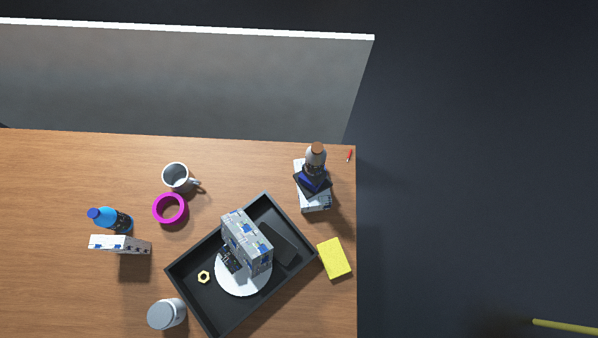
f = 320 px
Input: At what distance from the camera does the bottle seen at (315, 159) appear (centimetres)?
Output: 78.5 cm
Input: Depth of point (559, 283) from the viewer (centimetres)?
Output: 158.8 cm
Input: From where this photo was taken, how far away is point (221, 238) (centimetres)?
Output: 104.4 cm
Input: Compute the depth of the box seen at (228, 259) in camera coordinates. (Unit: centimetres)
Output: 94.0 cm
